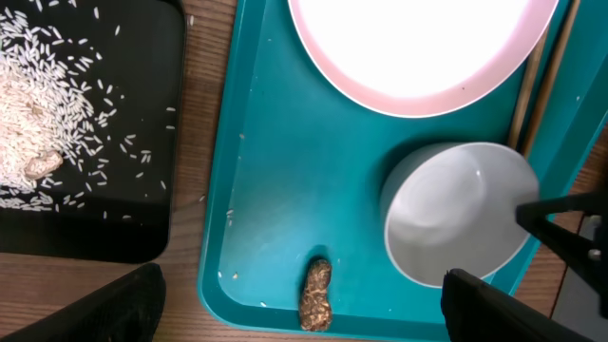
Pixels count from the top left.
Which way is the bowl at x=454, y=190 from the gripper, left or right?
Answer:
right
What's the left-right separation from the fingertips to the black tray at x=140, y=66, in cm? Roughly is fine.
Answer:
11 cm left
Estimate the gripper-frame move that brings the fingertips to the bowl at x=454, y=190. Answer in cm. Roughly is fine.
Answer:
13 cm right / 6 cm down / 16 cm forward
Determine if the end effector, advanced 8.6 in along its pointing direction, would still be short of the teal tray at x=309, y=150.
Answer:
no
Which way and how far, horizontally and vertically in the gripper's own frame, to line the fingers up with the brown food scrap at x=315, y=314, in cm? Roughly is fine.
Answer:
1 cm right / 16 cm down
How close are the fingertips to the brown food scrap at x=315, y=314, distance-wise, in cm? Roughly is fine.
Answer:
20 cm
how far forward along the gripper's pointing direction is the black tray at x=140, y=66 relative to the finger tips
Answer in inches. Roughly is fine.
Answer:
6 in
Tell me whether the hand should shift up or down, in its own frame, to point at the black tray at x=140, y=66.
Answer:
up
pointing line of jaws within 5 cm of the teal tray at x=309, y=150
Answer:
yes
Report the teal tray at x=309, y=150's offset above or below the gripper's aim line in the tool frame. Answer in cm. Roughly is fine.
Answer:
2 cm down
